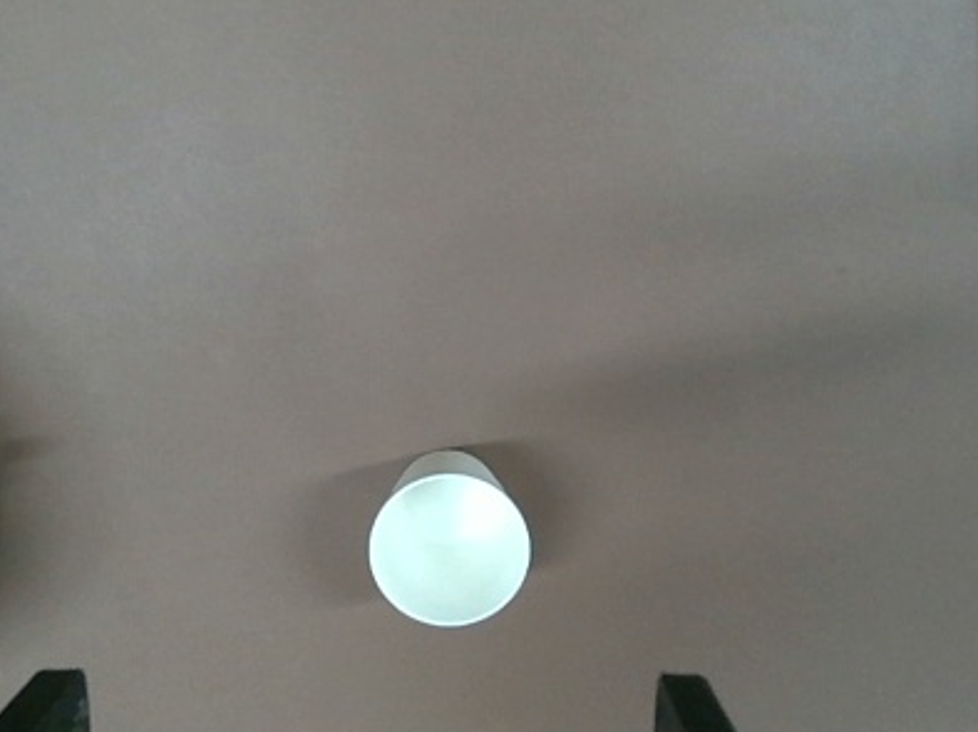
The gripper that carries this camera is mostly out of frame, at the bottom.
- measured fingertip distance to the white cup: 28.5 centimeters
